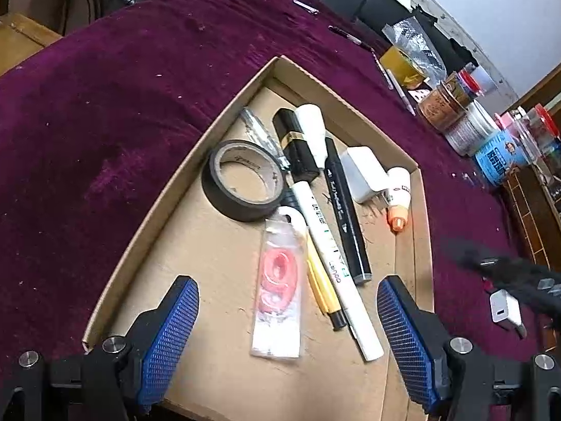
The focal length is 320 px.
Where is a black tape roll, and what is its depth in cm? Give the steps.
Location: (244, 153)
Edges: (205, 163), (281, 199)
Apparent size = sqrt((281 - 205)^2 + (199 - 163)^2) = 84 px
True size ≈ 5.5 cm
Depth = focal length * true size / apparent size = 320 * 5.5 / 84 = 21.0 cm
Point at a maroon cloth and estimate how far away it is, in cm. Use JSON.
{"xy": [92, 132], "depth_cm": 17.0}
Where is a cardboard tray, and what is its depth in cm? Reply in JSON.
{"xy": [324, 402], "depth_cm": 16.5}
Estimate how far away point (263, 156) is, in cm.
22.5
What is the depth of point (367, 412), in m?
0.176
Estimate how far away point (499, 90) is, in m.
1.601
